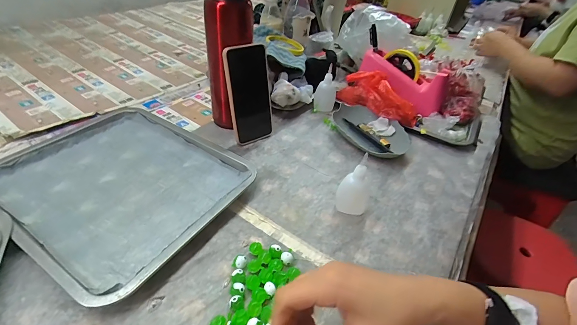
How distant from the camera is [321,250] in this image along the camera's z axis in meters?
0.369

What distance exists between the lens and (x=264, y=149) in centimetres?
52.3

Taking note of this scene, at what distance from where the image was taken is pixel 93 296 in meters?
0.283

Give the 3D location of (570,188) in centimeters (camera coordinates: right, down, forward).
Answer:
(89.1, 8.1, 92.4)

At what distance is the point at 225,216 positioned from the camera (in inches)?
15.69

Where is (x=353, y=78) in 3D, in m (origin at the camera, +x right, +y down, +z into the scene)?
(0.135, -0.174, 0.610)

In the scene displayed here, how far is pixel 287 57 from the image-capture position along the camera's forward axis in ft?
2.062

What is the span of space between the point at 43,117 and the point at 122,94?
14.2 centimetres

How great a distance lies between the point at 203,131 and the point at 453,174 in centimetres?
45.6

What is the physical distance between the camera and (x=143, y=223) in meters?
0.376

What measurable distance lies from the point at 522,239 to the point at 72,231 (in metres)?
0.973

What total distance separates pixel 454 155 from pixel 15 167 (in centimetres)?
71.5

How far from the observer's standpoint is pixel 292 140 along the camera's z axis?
550 millimetres

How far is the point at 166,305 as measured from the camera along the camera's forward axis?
0.302 m

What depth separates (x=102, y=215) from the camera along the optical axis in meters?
0.377

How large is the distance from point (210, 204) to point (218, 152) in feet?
0.316

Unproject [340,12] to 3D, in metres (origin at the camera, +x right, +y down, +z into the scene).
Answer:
(0.176, -0.506, 0.991)

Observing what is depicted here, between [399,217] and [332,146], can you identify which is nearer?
[399,217]

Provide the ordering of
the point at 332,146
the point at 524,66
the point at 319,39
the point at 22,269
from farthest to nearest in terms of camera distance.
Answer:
the point at 524,66 > the point at 319,39 > the point at 332,146 > the point at 22,269

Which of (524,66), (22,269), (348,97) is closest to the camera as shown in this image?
(22,269)

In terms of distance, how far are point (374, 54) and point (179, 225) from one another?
21.13 inches

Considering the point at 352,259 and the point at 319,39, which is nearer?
the point at 352,259

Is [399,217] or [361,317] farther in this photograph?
[399,217]
